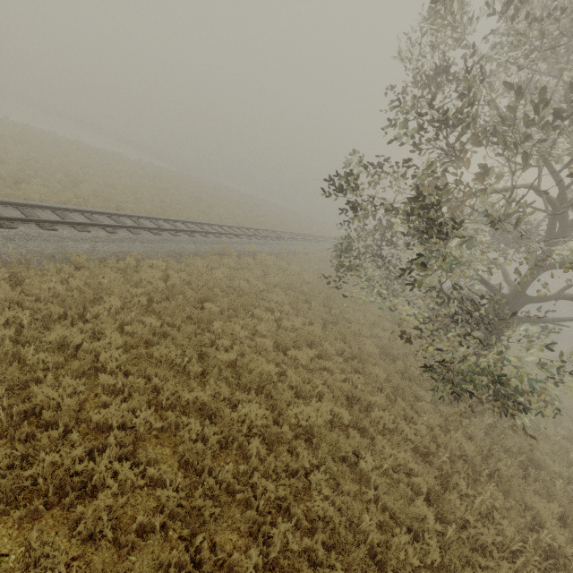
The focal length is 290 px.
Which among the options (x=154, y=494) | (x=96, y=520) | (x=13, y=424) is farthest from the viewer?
(x=13, y=424)

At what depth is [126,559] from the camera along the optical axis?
3787mm

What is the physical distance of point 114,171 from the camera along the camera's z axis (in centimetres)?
2447

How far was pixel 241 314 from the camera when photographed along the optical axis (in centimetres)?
1054

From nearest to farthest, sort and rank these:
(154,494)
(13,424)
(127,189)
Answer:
(154,494)
(13,424)
(127,189)

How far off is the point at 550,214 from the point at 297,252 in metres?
17.3

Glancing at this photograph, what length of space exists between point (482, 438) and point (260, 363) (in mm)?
7303

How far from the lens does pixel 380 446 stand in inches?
279

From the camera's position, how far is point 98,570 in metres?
3.29

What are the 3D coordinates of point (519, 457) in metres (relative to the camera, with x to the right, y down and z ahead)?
(6.96, 5.09, 8.55)

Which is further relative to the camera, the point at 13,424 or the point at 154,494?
the point at 13,424

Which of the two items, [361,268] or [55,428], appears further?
[361,268]

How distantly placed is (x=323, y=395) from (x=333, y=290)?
10.2 metres

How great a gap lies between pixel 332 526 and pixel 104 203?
704 inches

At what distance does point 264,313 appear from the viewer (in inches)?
419

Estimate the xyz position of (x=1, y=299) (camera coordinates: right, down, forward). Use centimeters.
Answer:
(-668, 30, 671)

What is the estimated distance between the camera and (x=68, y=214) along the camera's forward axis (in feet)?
38.6

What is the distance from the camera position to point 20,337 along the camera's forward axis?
597cm

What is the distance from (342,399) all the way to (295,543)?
3.98 m

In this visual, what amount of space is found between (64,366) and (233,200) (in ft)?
113

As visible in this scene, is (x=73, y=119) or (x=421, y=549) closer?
(x=421, y=549)
